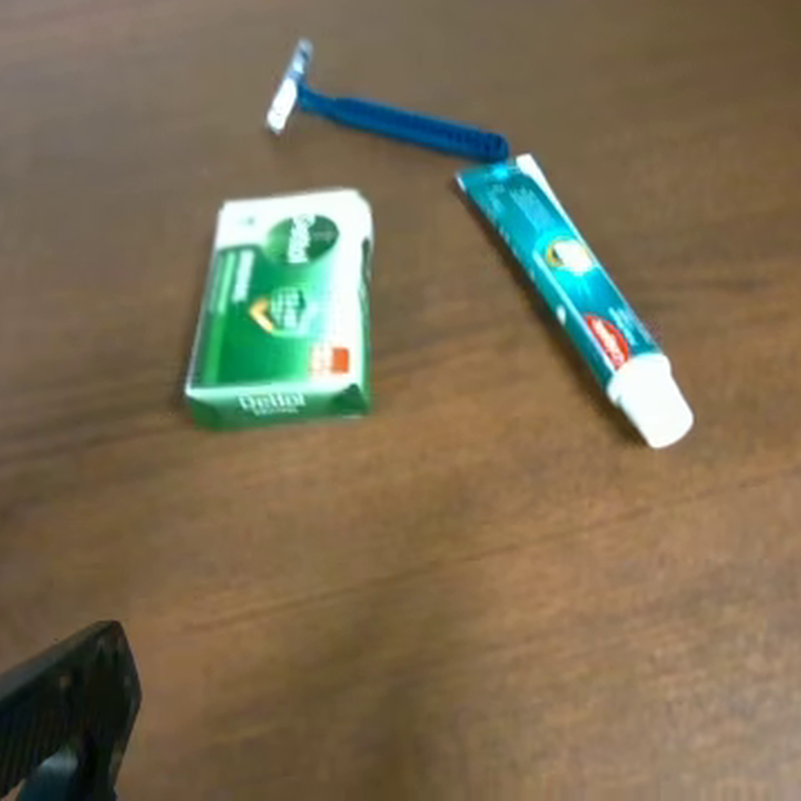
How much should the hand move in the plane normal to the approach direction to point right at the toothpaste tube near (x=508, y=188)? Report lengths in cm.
1.0 centimetres right / 2.7 centimetres up
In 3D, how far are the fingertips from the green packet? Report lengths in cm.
16.0 centimetres
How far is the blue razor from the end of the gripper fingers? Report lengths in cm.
28.2 centimetres
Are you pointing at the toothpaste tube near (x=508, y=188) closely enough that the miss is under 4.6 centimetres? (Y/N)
Y
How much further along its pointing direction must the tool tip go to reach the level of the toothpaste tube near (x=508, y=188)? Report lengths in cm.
23.1 centimetres
